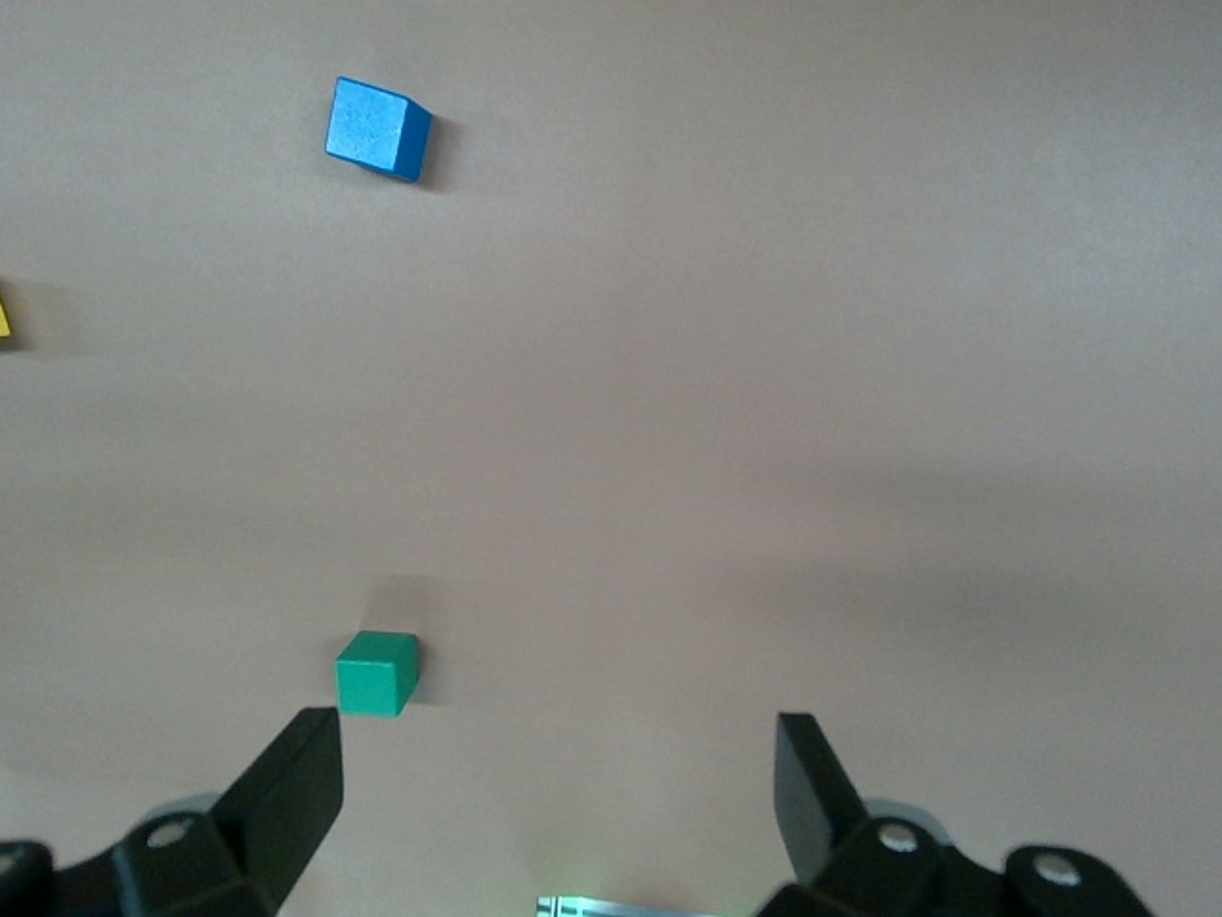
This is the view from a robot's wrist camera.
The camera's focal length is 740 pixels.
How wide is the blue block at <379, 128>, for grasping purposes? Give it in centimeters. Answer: It's about 6.2 centimeters across.
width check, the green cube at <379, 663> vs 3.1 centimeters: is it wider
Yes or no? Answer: yes
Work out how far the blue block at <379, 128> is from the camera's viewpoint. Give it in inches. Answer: Its depth is about 18.8 inches.
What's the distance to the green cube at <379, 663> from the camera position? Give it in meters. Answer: Its depth is about 0.577 meters.
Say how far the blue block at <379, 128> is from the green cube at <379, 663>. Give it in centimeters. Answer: Straight line: 38.9 centimeters.
